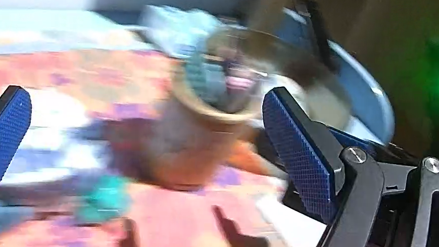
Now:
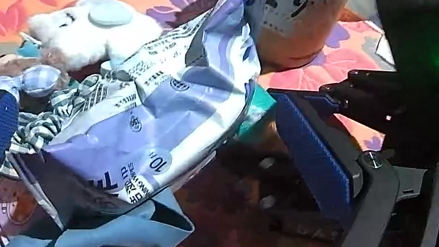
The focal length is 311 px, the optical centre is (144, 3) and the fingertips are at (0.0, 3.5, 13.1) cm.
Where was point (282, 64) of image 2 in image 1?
[169, 184]
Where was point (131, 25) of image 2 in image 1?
[60, 115]
